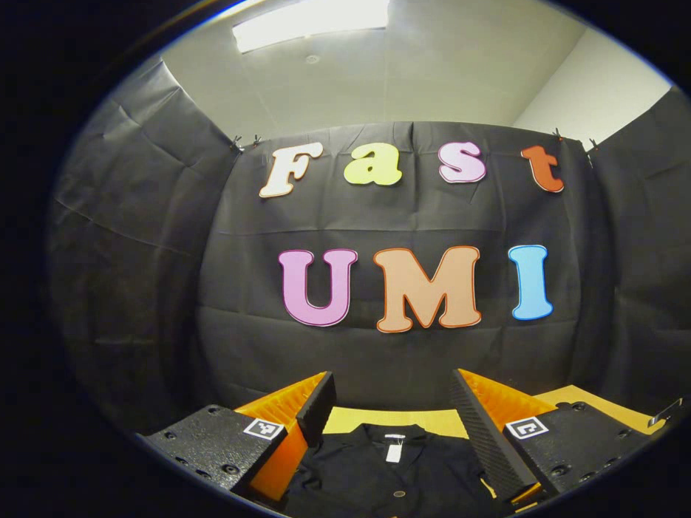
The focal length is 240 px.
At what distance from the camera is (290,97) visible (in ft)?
5.854

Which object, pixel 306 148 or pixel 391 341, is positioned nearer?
pixel 391 341

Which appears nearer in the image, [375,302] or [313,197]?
[375,302]

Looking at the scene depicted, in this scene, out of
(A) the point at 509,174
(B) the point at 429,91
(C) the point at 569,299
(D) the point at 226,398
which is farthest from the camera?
(B) the point at 429,91

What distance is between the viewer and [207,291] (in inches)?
35.17

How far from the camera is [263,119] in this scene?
2.086 meters

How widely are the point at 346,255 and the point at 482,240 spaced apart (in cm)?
43.8

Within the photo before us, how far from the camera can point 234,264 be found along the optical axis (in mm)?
909

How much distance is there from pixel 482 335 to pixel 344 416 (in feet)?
1.734

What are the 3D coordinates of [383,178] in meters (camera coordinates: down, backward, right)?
(-0.335, -0.802, 0.130)

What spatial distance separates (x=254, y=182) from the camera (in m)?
1.003

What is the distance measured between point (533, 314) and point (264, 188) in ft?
3.934

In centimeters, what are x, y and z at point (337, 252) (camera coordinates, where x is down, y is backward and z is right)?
(-2.5, -76.9, -2.8)

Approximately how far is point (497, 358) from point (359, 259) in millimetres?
578

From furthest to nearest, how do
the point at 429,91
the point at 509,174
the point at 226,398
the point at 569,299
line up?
1. the point at 429,91
2. the point at 226,398
3. the point at 509,174
4. the point at 569,299

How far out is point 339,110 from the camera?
195.1 cm

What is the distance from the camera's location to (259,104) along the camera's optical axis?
1.851 m

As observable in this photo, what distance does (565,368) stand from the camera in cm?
46.8

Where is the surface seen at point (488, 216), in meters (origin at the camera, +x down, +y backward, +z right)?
(-0.162, -0.641, 0.453)

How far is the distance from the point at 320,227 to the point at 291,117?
2.112 meters

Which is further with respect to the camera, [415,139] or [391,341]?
[415,139]

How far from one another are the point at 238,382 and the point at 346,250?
0.766 meters

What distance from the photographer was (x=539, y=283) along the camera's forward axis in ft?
1.817
